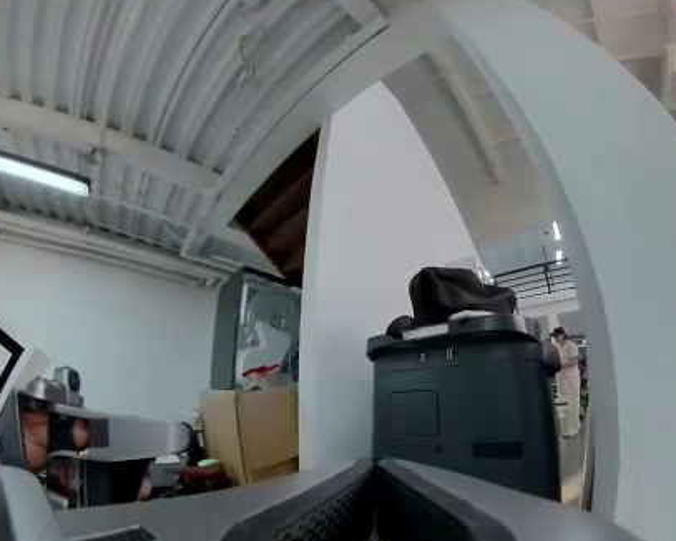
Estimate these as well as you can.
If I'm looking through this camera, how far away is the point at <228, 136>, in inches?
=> 69.9
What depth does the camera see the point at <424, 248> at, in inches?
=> 67.6
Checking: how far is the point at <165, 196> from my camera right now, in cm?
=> 225.0
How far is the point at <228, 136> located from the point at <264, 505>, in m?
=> 2.162
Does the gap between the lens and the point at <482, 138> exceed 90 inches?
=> Yep.
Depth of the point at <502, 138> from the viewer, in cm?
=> 451.8
